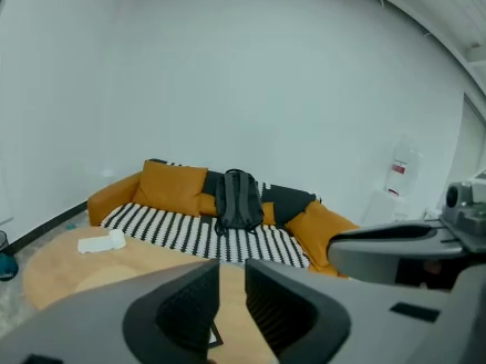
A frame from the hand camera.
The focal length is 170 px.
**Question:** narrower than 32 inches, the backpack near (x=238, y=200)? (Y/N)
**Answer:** Y.

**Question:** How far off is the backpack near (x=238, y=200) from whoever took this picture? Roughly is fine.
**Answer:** 120 centimeters.

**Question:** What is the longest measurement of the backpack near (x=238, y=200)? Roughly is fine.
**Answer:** 46 centimeters.

